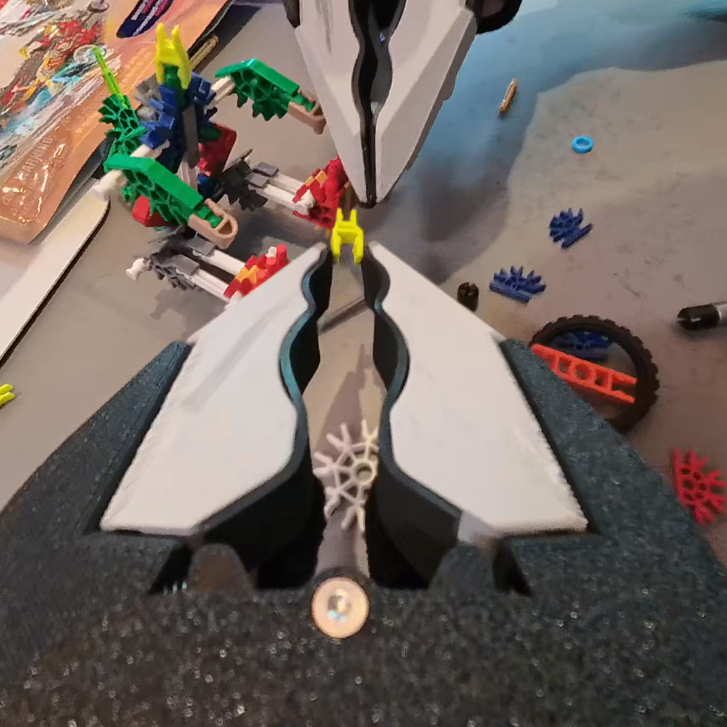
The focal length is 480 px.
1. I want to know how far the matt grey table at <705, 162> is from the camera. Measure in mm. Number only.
221
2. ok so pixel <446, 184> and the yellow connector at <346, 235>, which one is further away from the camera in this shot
pixel <446, 184>
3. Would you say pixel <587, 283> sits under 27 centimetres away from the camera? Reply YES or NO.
YES
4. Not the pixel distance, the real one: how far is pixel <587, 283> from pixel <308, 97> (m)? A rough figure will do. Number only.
0.14
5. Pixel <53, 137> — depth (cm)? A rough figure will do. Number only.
26
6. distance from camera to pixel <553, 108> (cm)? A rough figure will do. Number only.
25
